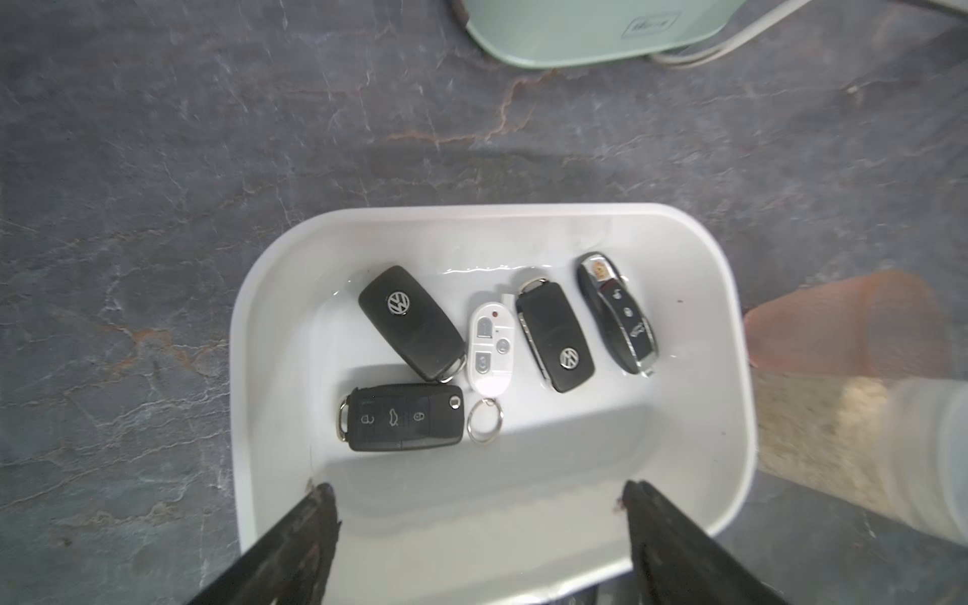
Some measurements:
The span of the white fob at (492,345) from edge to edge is 3 centimetres.
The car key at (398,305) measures 3 centimetres across.
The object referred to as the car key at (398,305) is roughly 7 centimetres long.
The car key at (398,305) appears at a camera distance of 19 centimetres.
